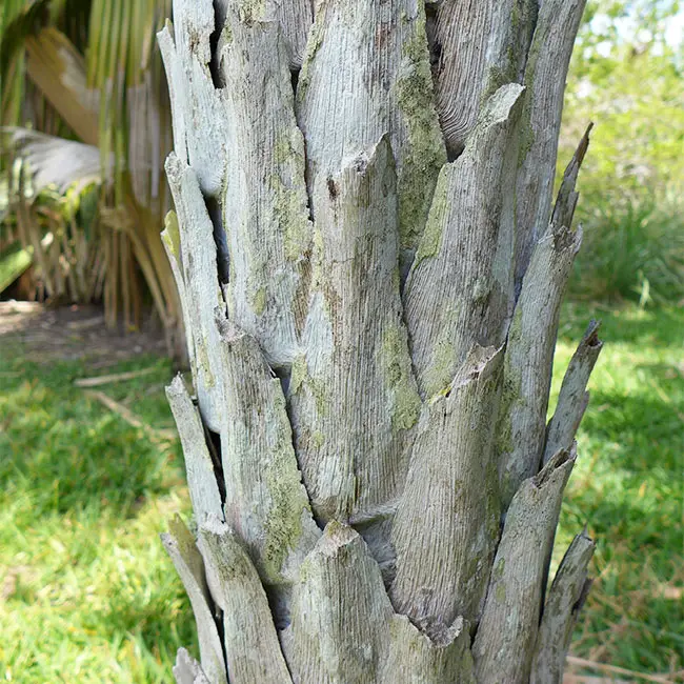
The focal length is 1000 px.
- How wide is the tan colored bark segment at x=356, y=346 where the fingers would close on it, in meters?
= 0.09
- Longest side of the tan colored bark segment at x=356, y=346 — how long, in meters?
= 0.33
